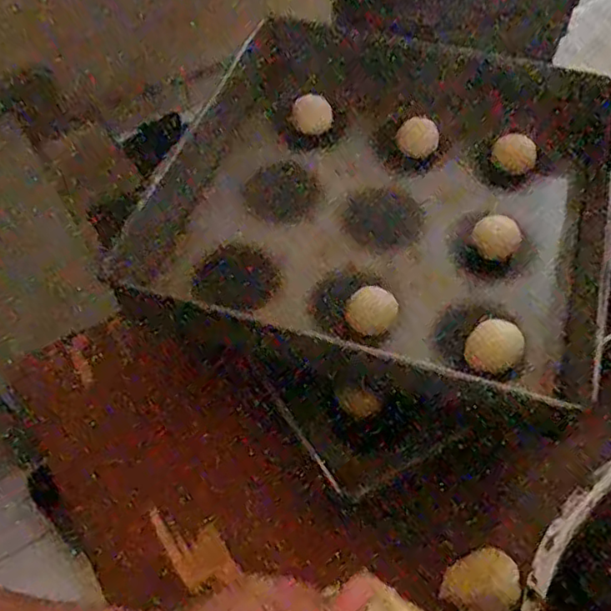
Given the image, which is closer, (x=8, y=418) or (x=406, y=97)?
(x=8, y=418)

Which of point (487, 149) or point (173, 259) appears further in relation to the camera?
point (487, 149)

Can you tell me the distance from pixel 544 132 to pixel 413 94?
0.493 ft

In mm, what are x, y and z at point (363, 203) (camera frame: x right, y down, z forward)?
(62, -109, 668)

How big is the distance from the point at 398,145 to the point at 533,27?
0.189m

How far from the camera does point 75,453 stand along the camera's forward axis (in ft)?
1.535

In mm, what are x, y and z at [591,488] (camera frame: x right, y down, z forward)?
(203, 130, 437)

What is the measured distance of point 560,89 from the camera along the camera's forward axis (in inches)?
26.76

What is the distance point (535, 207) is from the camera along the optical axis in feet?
2.231

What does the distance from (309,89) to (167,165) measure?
20.1cm

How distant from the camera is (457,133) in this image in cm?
70.1

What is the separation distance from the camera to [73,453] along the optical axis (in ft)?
1.531

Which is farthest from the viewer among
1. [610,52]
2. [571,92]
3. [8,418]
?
[610,52]

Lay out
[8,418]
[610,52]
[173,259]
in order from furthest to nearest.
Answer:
[610,52] > [173,259] > [8,418]

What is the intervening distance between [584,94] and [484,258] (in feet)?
0.736

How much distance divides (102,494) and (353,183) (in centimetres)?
39.7

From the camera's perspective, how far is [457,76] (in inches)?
27.40

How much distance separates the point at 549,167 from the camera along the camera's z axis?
2.259ft

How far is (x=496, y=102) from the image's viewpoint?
69.2cm

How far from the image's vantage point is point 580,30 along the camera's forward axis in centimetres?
240.4

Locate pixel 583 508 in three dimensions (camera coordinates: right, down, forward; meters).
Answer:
(0.194, 0.141, 0.429)

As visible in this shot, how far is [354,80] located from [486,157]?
0.558 feet

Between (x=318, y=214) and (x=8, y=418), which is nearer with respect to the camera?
(x=8, y=418)
